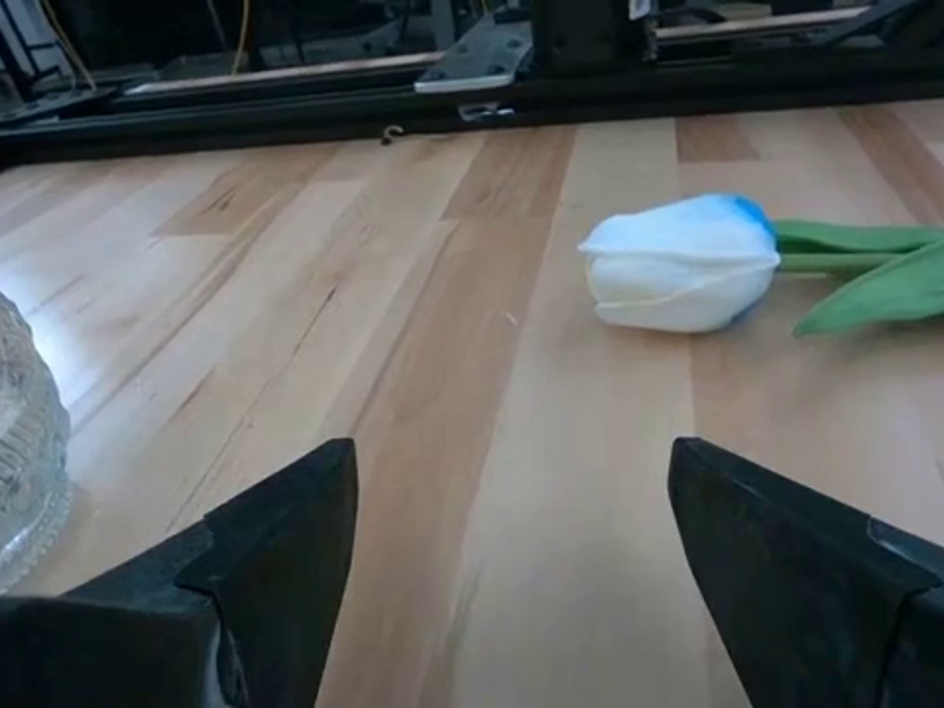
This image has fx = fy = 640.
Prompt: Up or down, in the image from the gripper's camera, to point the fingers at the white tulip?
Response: Up

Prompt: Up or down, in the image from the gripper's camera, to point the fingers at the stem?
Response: Up

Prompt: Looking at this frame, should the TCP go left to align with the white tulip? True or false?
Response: False

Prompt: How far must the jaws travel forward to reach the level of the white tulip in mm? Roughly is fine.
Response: 51 mm

